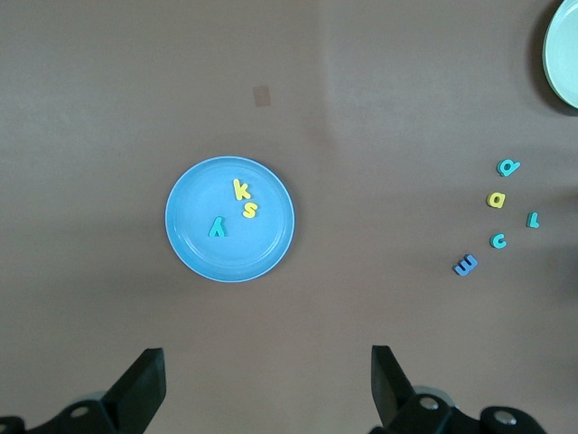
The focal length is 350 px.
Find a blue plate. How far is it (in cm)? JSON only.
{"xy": [229, 231], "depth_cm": 56.1}
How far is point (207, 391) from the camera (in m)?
0.617
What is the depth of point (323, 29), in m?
0.519
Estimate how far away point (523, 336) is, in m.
0.636
